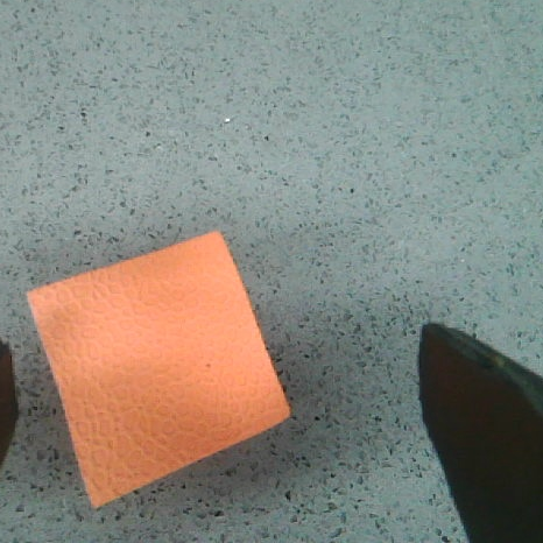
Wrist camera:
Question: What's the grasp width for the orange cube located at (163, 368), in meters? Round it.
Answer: 0.06 m

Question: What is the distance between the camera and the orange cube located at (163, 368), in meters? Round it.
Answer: 0.16 m

